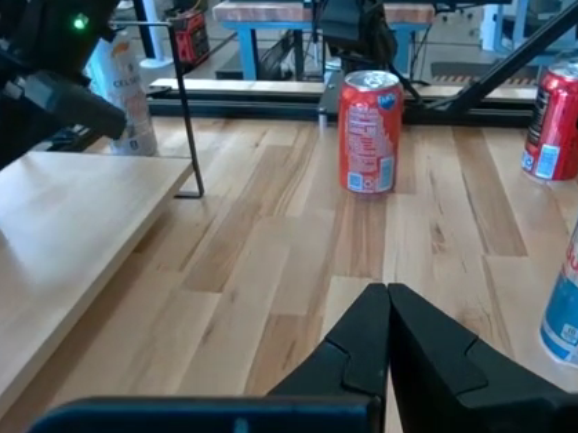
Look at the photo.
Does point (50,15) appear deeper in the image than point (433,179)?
No.

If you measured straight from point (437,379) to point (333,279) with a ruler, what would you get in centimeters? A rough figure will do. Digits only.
32

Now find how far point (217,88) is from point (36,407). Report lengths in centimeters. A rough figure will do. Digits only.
60

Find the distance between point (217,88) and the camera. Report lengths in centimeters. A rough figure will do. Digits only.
79

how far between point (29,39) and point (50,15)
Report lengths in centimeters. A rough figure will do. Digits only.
2

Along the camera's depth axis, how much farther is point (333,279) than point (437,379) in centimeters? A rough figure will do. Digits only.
32

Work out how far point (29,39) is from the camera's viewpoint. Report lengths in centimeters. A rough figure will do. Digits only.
34

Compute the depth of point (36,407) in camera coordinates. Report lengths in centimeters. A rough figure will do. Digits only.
31

